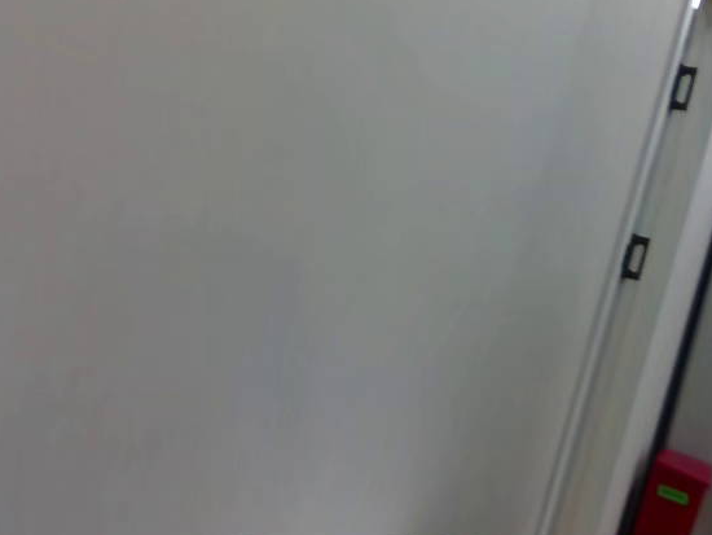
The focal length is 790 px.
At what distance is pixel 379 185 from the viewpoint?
0.52 m

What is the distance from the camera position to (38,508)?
1.116ft

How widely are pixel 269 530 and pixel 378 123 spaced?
0.885ft

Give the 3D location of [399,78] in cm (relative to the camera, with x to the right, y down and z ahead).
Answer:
(2.8, -12.3, 51.5)

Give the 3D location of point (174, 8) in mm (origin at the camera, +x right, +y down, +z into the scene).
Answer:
(-79, -113, 344)

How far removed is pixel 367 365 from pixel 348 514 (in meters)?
0.13

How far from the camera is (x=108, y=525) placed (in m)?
0.38

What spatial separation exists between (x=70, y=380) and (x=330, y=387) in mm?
214

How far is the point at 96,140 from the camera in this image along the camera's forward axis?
32.4 cm

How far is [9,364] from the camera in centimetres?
31.3

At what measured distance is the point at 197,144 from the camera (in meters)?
0.37

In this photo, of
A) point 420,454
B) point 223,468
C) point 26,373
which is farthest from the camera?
point 420,454

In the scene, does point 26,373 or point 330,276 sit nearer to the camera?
point 26,373

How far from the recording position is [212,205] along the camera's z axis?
15.28 inches

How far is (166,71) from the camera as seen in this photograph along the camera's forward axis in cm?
34.8

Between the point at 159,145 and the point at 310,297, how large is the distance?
0.512ft

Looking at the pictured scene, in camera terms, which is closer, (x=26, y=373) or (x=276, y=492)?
(x=26, y=373)

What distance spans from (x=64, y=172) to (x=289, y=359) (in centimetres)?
20.0

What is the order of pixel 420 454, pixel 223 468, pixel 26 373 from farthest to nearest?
pixel 420 454 → pixel 223 468 → pixel 26 373

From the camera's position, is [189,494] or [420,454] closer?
[189,494]

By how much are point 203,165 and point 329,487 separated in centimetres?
27.8

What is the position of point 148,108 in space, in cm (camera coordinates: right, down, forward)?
(-9.1, -7.0, 34.3)

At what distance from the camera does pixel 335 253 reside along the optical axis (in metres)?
0.49
